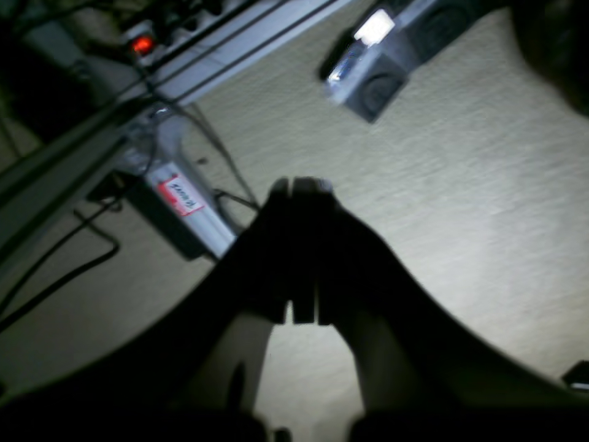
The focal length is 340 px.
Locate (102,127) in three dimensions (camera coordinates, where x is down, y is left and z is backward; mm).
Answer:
(-116, 238, -427)

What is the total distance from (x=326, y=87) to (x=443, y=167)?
0.278 metres

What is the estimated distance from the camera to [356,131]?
584mm

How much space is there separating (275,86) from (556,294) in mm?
857

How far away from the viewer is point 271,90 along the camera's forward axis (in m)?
0.541

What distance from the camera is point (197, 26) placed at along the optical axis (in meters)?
0.464

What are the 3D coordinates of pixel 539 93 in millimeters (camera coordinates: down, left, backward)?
(-220, -424, -559)

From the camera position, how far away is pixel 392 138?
594 millimetres

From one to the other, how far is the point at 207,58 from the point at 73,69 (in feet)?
0.602

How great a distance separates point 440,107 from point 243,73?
0.334 meters

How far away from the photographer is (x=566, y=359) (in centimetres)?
98.2

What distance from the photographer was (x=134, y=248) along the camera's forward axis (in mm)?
747

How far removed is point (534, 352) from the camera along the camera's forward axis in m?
0.956

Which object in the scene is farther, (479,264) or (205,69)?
(479,264)

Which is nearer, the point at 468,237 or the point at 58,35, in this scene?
the point at 58,35

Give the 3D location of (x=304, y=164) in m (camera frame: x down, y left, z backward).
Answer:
(-0.104, -0.018, -0.617)

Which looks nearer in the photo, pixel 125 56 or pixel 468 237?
pixel 125 56

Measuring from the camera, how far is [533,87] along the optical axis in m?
0.554

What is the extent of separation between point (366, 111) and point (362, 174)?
0.127m

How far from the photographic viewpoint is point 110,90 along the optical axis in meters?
0.496

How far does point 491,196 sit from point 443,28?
0.354m
